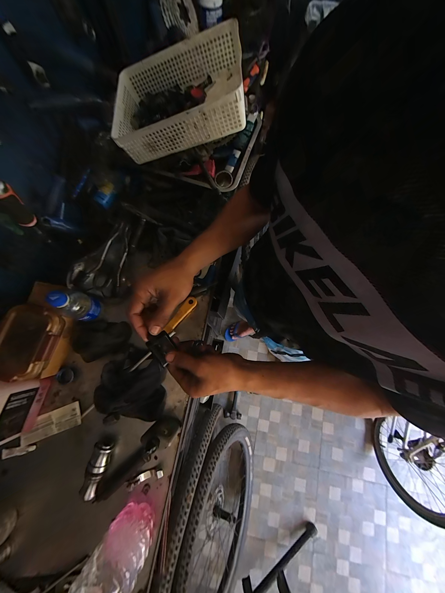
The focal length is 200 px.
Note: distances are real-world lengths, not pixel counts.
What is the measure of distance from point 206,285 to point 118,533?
530 mm

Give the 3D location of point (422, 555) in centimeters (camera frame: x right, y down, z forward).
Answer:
(102.6, 133.1, 102.5)

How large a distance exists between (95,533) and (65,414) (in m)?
0.256

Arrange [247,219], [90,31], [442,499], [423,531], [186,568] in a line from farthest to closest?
[423,531]
[442,499]
[186,568]
[90,31]
[247,219]

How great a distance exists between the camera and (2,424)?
1.296 ft

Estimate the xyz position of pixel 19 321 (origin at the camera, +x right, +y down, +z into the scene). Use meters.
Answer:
(-0.405, 0.050, 0.400)

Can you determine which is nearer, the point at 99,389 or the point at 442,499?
the point at 99,389

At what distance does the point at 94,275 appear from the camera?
49.9 cm

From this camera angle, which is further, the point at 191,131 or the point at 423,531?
the point at 423,531

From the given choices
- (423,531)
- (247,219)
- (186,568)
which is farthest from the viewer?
(423,531)

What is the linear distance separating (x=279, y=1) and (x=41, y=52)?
1227mm

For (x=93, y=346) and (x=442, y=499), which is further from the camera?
(x=442, y=499)

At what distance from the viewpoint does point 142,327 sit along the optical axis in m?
0.307

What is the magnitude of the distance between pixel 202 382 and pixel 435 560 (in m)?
1.778

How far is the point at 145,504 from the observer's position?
0.444 m

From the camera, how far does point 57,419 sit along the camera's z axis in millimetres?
481

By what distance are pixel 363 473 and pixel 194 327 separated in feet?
4.619

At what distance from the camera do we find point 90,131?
19.79 inches

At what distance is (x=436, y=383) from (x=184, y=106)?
2.447 ft

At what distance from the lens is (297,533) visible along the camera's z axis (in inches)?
41.98

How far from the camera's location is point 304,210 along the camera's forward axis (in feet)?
0.669

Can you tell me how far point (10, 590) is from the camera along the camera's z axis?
40.1 cm

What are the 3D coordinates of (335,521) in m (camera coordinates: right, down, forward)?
(0.606, 1.209, 1.073)
